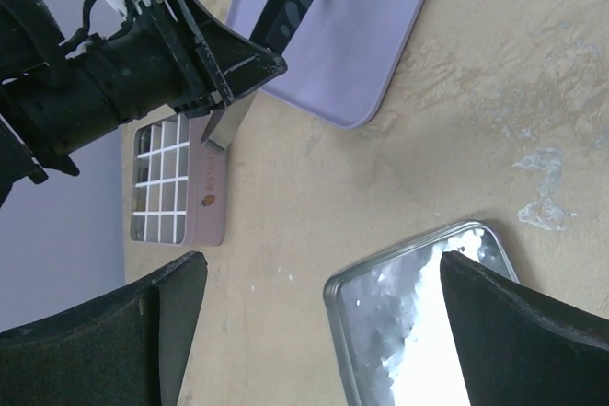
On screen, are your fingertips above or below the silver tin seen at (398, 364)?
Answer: The fingertips appear above the silver tin seen at (398, 364) in the camera image.
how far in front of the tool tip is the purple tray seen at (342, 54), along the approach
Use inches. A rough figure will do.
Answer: 12in.
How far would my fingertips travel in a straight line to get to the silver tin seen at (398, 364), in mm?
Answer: Close to 236mm.
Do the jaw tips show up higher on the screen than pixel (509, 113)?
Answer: No.
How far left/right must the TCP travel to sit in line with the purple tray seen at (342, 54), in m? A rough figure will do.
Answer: Approximately 0.02m right.
